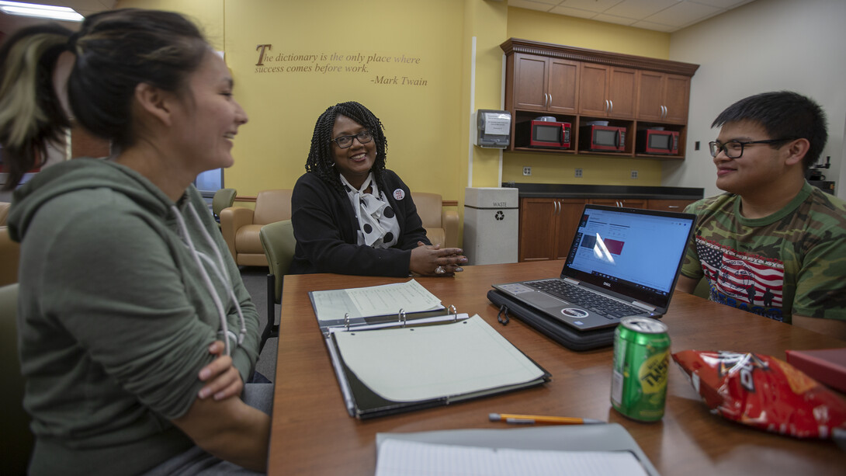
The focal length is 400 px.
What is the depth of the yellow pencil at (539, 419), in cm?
54.0
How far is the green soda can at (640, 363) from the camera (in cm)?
53.5
